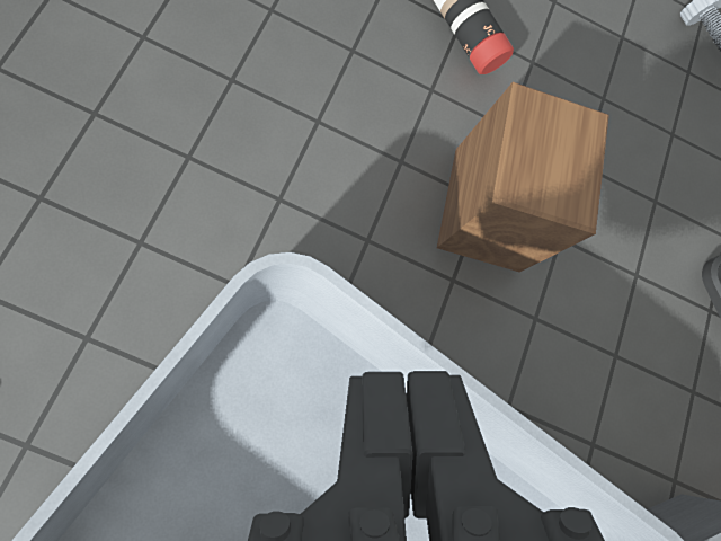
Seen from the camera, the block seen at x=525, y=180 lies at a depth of 18.0 centimetres.
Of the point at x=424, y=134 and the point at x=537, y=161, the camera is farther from the point at x=424, y=134.
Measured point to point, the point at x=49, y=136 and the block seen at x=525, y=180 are 16.5 centimetres apart.
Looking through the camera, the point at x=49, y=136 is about 20.5 centimetres away.
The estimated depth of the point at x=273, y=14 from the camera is 23.6 centimetres.
